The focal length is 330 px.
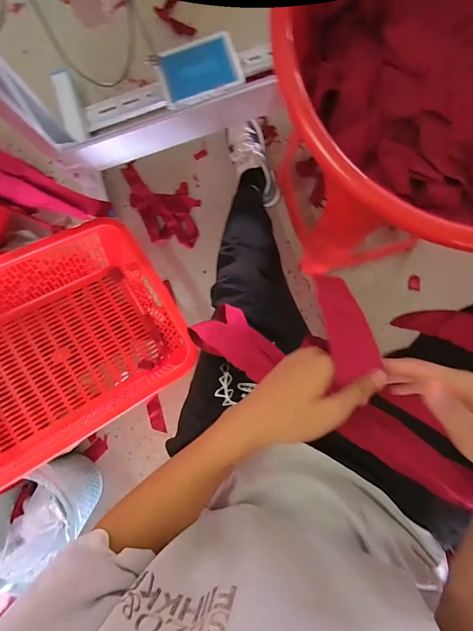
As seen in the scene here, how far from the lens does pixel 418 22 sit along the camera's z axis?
0.410 m

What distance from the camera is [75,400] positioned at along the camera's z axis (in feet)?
3.065

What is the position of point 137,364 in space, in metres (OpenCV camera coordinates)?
(-0.306, 0.151, 1.014)

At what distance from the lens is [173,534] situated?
315mm

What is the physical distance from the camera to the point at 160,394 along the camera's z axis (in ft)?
3.354

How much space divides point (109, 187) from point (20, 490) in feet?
3.008

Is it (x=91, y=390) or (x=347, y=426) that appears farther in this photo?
(x=91, y=390)

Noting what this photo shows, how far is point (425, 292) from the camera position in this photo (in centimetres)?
97.9

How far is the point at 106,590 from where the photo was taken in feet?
0.823

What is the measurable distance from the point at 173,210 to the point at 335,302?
0.832 m

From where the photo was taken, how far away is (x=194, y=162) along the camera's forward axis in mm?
1025

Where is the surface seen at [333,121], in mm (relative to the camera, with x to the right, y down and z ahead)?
(125, -251, 425)

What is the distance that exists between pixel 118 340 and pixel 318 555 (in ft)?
2.676

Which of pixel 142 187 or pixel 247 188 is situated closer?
pixel 247 188

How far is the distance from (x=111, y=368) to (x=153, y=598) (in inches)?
30.94

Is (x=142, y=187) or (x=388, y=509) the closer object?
(x=388, y=509)

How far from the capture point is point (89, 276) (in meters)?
1.011

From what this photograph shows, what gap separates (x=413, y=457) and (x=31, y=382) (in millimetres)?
935

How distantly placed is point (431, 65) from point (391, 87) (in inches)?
1.89

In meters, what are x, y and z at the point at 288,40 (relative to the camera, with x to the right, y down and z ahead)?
(0.058, -0.306, 0.367)

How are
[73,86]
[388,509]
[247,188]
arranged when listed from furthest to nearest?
[73,86]
[247,188]
[388,509]

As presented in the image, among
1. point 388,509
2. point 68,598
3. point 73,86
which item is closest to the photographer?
point 68,598

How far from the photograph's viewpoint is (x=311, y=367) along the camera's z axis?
0.290 metres
